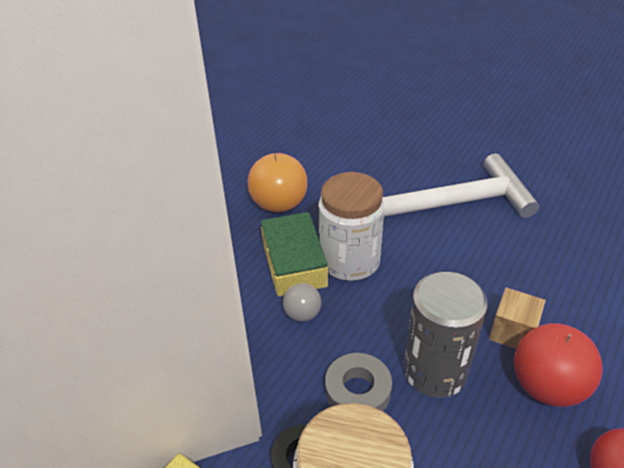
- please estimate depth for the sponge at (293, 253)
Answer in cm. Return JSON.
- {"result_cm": 71.2}
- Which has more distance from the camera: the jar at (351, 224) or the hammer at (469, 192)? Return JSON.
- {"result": "hammer"}
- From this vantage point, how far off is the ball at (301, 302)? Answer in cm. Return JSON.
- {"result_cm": 66.1}
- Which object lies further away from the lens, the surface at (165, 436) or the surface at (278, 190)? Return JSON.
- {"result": "surface at (278, 190)"}
